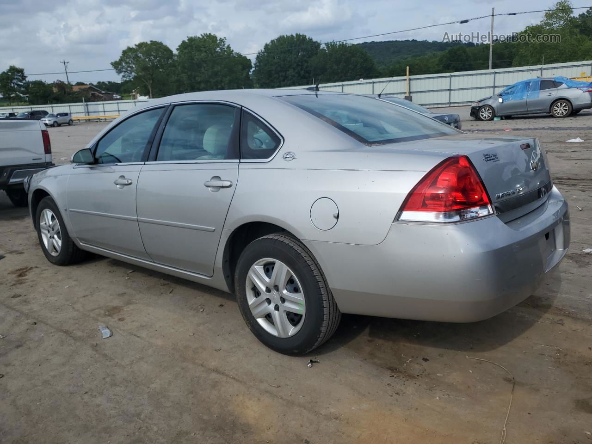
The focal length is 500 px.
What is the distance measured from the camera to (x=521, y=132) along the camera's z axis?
14141 millimetres

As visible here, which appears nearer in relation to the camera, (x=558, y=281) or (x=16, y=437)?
(x=16, y=437)

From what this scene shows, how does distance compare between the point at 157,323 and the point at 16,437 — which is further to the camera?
the point at 157,323

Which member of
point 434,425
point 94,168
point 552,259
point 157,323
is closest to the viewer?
point 434,425

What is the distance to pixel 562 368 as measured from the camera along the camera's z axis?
109 inches

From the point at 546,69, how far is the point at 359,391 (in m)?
37.4

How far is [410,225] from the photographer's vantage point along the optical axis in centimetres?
242

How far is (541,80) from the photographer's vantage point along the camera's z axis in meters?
18.5

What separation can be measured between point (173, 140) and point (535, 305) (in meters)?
2.88

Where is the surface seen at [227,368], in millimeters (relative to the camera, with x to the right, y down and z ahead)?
(-405, 871, 2982)

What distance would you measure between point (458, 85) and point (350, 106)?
36.5 meters

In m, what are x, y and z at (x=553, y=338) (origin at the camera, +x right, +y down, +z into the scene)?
(1.59, 0.72, 3.11)

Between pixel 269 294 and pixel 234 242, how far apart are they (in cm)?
48

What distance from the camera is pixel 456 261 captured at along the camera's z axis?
2.33m

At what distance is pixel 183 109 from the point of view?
12.3 feet

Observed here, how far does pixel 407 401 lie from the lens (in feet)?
8.41

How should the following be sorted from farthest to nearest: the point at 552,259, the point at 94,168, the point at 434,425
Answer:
the point at 94,168
the point at 552,259
the point at 434,425

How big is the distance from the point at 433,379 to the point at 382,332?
62cm

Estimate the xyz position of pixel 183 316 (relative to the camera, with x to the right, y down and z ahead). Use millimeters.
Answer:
(-842, 707, 3760)

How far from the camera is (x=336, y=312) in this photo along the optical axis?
2842 mm

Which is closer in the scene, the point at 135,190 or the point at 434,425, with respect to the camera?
the point at 434,425

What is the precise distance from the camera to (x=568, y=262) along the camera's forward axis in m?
4.38

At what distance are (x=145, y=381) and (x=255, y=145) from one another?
155 cm
